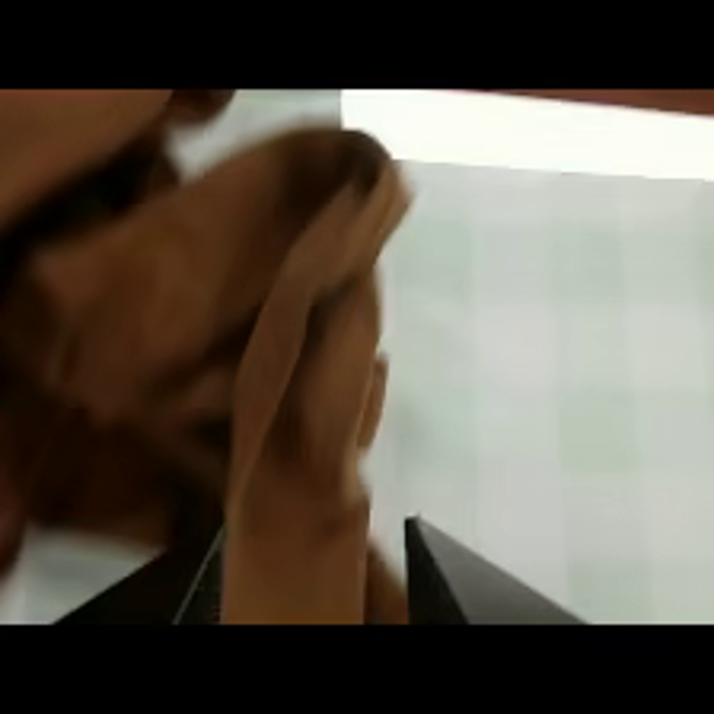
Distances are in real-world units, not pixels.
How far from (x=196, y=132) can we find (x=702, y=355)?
0.916ft

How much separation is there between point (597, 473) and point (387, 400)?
0.11m

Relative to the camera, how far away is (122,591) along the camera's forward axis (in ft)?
0.47

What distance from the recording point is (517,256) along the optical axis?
37.2 cm

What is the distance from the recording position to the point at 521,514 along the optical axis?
0.35 meters

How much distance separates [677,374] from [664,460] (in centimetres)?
4.5

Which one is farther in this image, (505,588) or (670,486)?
(670,486)

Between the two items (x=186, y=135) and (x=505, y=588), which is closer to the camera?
(x=505, y=588)

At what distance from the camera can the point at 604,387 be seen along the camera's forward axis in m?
0.36

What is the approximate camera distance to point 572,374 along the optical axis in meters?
0.36

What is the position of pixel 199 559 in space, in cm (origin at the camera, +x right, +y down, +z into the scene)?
(-2.5, 3.6, 16.3)

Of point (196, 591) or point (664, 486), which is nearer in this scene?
point (196, 591)

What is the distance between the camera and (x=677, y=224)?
1.274 ft

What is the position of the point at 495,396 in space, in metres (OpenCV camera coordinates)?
(0.090, 0.000, 0.355)

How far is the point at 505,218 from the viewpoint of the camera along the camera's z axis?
37.5 centimetres

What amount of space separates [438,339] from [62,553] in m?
0.20

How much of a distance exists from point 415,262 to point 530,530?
0.462ft

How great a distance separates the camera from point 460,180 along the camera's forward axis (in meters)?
0.38

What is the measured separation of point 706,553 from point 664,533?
2.2 centimetres

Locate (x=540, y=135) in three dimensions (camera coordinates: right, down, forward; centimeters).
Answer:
(12.2, -13.8, 38.7)

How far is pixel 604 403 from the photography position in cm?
36.3
